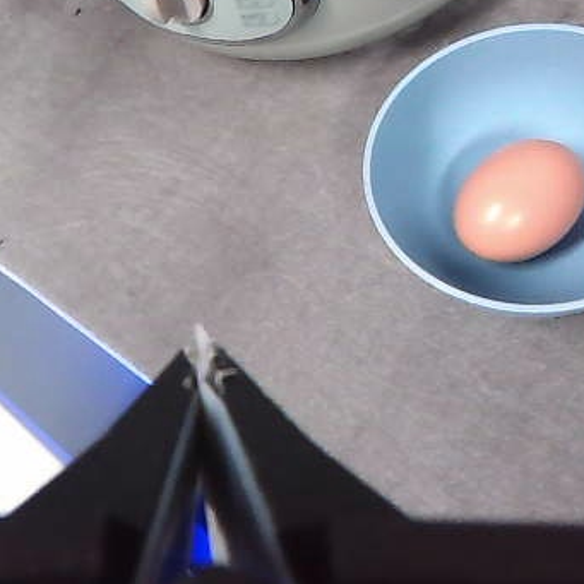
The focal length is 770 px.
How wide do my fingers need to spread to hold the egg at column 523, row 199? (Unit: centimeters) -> 5.6
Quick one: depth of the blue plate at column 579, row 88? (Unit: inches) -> 12.7
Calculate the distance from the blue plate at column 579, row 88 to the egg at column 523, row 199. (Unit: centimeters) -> 5.8
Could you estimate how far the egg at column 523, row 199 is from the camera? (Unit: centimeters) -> 30.5
